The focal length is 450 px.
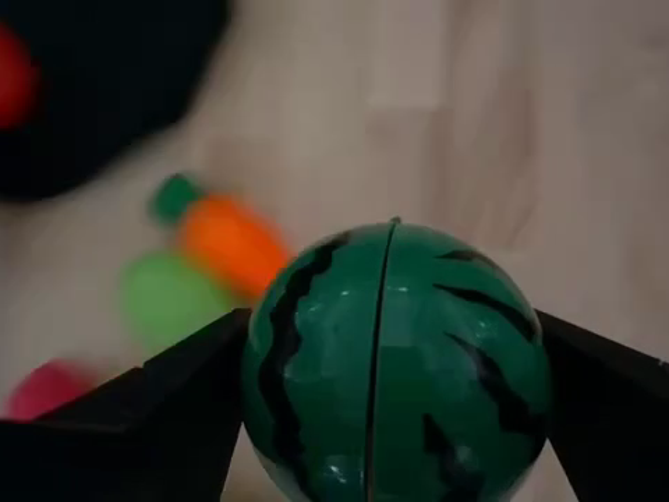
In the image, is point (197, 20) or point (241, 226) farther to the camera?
point (197, 20)

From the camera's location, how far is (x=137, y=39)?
0.28 metres

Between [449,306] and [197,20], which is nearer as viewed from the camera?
[449,306]

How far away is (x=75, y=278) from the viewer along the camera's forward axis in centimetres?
26.8

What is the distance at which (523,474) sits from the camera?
0.248 ft

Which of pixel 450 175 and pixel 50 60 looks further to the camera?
pixel 50 60

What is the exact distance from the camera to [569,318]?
23.3 cm

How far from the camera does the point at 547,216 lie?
0.792 ft

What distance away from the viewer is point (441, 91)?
260 millimetres

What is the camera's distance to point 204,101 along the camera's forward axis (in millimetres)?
278

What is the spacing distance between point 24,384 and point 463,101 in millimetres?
277

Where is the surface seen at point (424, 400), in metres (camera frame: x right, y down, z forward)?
(0.014, 0.023, 0.069)

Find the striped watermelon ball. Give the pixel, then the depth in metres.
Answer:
(395, 366), 0.070 metres

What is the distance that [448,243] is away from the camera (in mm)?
87

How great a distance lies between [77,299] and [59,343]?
2.7 centimetres

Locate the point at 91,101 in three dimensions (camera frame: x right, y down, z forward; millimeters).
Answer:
(-149, -92, 279)

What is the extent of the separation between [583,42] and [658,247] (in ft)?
0.40

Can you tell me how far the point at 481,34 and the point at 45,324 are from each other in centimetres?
30.7
